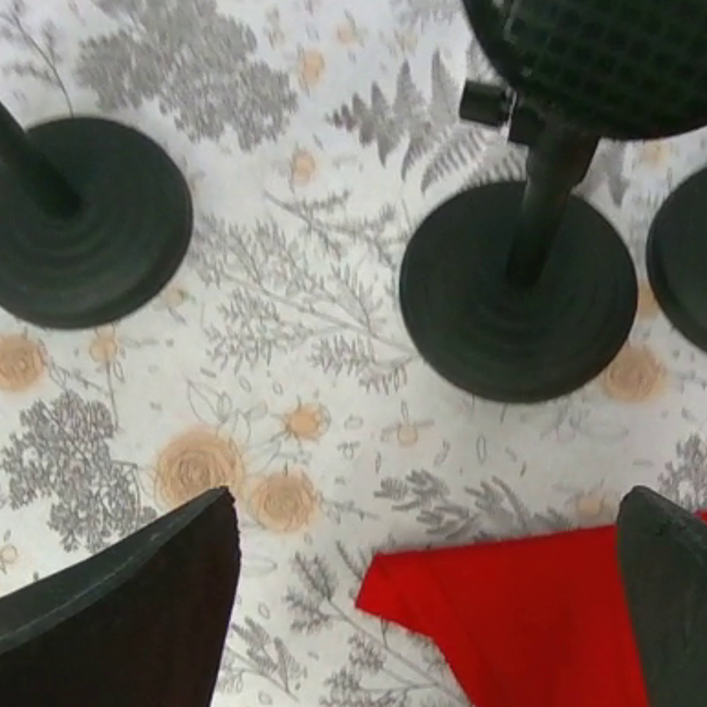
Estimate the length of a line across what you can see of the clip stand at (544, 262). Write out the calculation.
True size: about 10.7 cm
Opposite edges: (425, 219), (637, 297)
Size in the image = sqrt((637 - 425)^2 + (297 - 219)^2) = 226 px
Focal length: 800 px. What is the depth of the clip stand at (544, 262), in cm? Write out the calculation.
Distance from the camera = focal length * true size / size in the image = 800 * 10.7 / 226 = 37.9 cm
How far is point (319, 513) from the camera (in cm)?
36.1
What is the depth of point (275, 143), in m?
0.405
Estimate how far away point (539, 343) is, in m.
0.363
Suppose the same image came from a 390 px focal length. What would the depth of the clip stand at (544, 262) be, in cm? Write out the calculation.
Distance from the camera = focal length * true size / size in the image = 390 * 10.7 / 226 = 18.5 cm
